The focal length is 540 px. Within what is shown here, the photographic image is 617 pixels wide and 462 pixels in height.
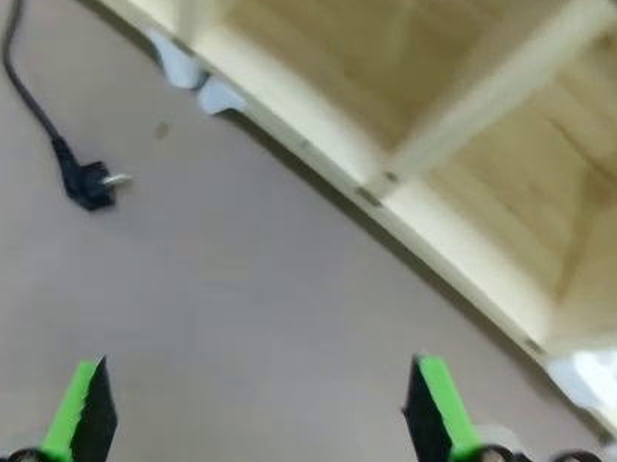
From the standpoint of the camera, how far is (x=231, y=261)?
43.8 cm

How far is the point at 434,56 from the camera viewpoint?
466mm

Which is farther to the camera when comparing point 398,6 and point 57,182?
point 398,6

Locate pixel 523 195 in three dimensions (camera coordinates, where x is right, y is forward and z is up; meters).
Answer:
(0.190, 0.454, 0.030)

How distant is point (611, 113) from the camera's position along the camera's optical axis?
1.369 feet

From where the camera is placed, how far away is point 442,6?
0.452 m

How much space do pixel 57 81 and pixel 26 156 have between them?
75 mm

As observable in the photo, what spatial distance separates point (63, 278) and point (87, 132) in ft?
0.414

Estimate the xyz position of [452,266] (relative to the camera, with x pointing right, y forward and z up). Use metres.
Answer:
(0.114, 0.420, -0.028)

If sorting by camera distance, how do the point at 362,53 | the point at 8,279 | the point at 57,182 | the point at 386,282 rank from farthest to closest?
the point at 386,282
the point at 362,53
the point at 57,182
the point at 8,279

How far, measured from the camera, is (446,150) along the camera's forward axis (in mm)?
323

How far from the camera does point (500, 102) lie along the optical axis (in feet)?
0.858

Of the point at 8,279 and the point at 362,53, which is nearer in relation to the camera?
the point at 8,279

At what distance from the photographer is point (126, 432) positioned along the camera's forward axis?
0.381m

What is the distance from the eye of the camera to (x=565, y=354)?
412mm

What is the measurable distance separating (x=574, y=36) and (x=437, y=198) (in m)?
0.232

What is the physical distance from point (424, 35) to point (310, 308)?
264 millimetres

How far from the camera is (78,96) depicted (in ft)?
1.420

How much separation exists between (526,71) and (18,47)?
424 millimetres

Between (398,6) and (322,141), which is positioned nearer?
(322,141)

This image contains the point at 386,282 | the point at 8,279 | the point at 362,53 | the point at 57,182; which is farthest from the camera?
the point at 386,282

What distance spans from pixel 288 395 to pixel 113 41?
1.145 ft

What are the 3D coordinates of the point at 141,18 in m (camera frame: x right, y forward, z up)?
(-0.134, 0.408, 0.175)
